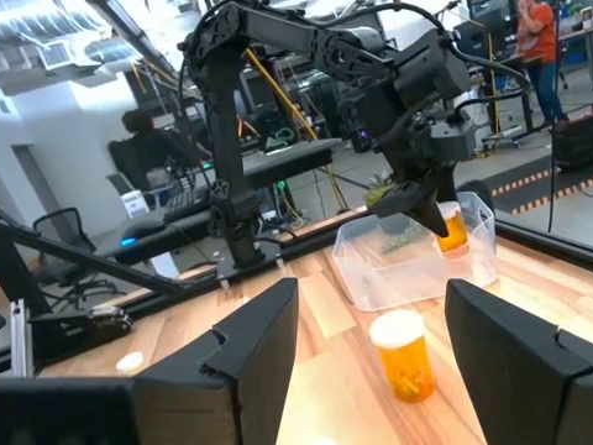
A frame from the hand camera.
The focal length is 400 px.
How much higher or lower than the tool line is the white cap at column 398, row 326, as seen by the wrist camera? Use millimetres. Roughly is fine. 149 down
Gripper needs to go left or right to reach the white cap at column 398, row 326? right
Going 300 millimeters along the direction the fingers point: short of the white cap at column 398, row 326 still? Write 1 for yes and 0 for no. 0
